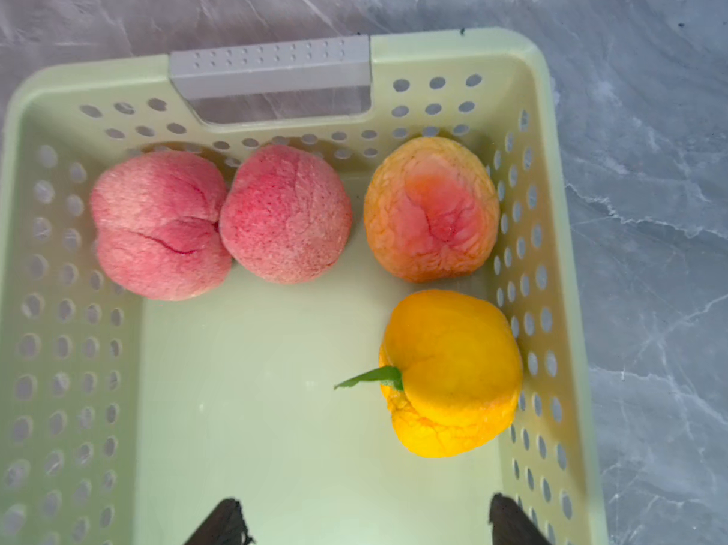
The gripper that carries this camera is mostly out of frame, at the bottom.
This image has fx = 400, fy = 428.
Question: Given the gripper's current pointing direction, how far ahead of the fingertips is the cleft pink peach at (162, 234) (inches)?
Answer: 4.1 in

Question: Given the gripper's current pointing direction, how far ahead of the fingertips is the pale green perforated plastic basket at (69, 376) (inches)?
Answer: 3.1 in

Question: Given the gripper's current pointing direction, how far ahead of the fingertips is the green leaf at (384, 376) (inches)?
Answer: 2.6 in

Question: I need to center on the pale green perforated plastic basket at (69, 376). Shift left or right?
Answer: left

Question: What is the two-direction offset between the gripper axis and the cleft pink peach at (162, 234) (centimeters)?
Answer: left by 9.0 cm and up by 3.1 cm

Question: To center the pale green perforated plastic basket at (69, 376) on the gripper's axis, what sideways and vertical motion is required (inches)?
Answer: left by 5.2 in and down by 0.9 in

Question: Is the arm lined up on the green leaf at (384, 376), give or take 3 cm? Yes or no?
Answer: yes

